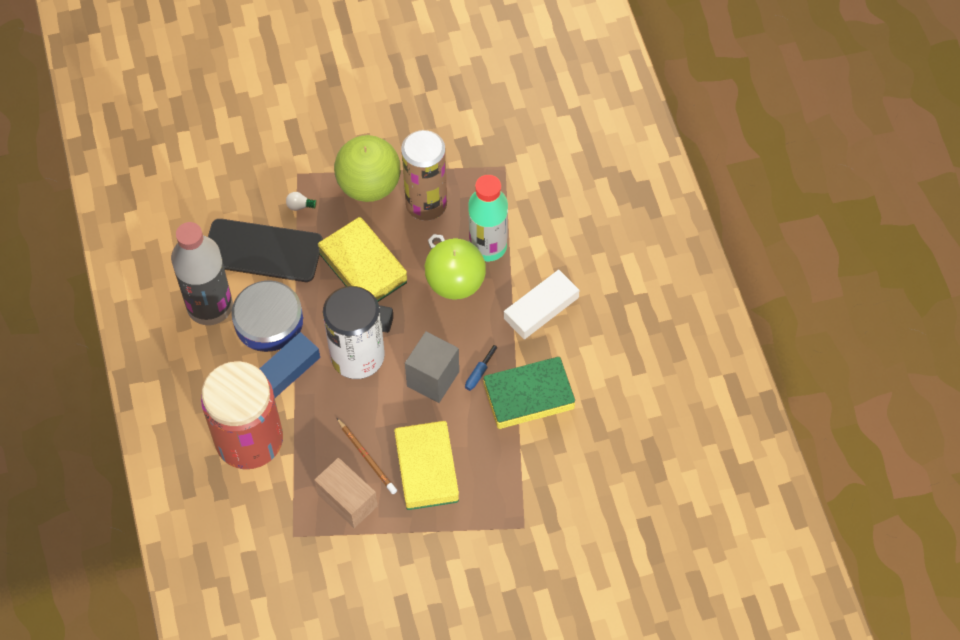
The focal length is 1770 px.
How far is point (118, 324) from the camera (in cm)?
218.5
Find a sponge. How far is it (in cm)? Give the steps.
Location: (529, 392)
Opposite edges: (489, 402), (568, 381)
Size in pixels = √((568 − 489)² + (402 − 381)²) = 82 px
Physical size ≈ 9.8 cm
Depth = focal length × physical size / size in pixels = 1770 × 9.8 / 82 = 211.5 cm
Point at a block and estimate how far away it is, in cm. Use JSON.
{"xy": [432, 367], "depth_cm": 208.3}
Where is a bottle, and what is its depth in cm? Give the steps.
Location: (201, 276)
Opposite edges: (177, 280), (223, 266)
Size in pixels = √((223 − 177)² + (280 − 266)²) = 48 px
Physical size ≈ 5.6 cm
Depth = focal length × physical size / size in pixels = 1770 × 5.6 / 48 = 206.5 cm
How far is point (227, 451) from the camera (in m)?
2.05
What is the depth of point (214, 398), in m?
1.99
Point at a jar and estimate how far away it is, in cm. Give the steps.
Location: (242, 415)
Opposite edges: (208, 426), (275, 404)
Size in pixels = √((275 − 208)² + (426 − 404)²) = 71 px
Physical size ≈ 7.9 cm
Depth = focal length × physical size / size in pixels = 1770 × 7.9 / 71 = 196.9 cm
